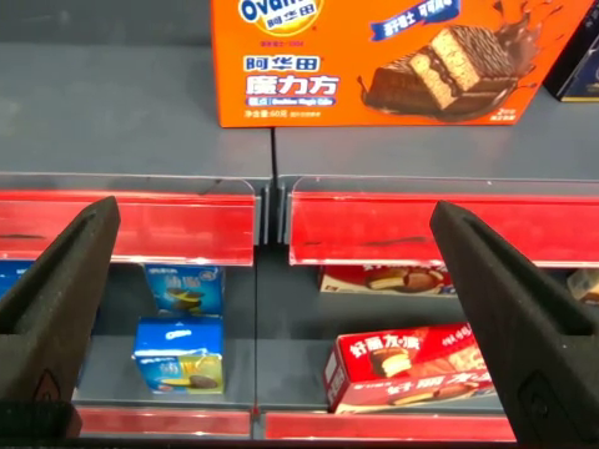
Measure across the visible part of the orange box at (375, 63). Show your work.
True span: about 17.4 cm
Edges: (215, 63), (552, 63)
Span in pixels = 552 - 215 = 337 px
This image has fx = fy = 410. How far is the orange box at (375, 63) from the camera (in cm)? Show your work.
Depth = focal length * true span / span in pixels = 410 * 17.4 / 337 = 21.2 cm
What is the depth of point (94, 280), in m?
0.102
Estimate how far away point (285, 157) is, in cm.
22.1
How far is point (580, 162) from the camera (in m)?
0.218
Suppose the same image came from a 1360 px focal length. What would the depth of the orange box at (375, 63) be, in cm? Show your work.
Depth = focal length * true span / span in pixels = 1360 * 17.4 / 337 = 70.2 cm
